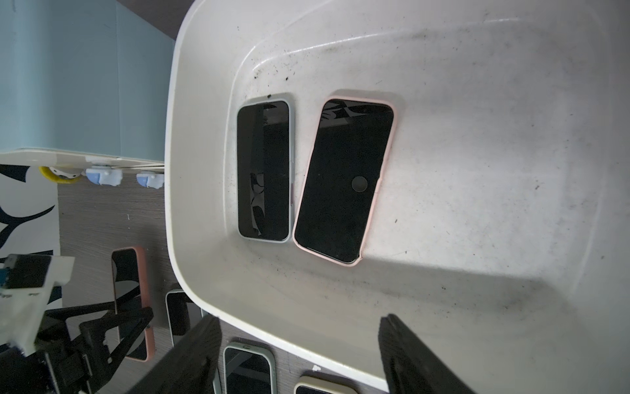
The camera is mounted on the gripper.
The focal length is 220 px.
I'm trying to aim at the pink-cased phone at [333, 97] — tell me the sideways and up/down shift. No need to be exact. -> right: 2 cm; up: 7 cm
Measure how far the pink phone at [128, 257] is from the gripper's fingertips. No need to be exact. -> 37 cm
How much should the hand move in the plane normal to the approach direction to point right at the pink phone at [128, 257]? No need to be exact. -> left: 28 cm; down: 14 cm
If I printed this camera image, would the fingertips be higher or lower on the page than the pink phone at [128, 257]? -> lower
